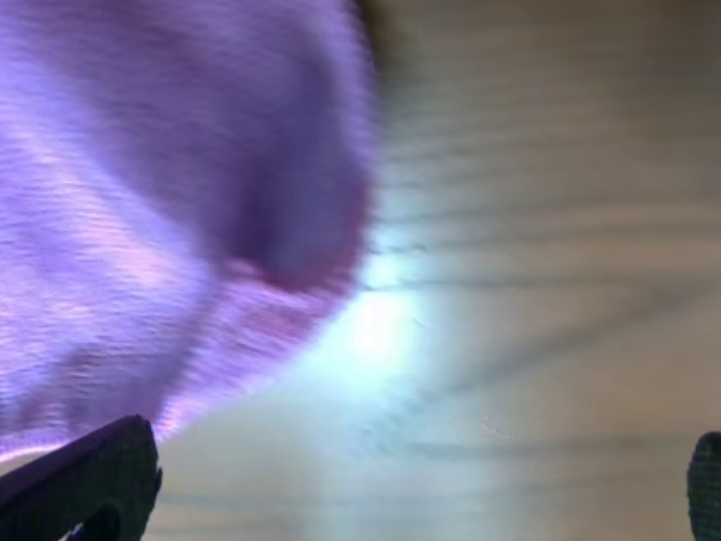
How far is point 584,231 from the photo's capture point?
0.134 metres

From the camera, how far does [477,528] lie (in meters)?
0.199

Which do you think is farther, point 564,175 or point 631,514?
point 631,514

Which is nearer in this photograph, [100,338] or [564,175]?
[564,175]

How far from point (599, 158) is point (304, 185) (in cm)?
6.9

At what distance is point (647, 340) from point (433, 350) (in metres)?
0.063

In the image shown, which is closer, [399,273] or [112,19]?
[112,19]

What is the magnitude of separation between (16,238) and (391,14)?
10.1 cm

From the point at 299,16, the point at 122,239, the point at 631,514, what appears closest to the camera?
the point at 299,16

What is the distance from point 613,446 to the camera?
6.90 inches

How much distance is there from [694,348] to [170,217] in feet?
0.487

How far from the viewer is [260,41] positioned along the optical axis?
11.2cm

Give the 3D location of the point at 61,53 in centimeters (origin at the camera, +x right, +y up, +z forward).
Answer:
(-5.8, 4.2, 11.3)

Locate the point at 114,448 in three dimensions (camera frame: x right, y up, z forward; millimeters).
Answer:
(-37, -27, 89)

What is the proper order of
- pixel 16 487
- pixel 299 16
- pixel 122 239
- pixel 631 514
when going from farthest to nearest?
pixel 631 514 > pixel 122 239 > pixel 299 16 > pixel 16 487

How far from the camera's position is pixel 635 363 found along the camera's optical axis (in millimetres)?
157

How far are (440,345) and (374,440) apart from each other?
1.66 inches

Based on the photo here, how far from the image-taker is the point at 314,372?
160 mm

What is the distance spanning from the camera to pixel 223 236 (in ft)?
0.440

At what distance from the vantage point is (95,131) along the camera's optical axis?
0.121 m

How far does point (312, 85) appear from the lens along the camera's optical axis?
0.116 m

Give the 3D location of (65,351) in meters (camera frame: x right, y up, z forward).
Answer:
(-0.077, -0.021, 0.153)
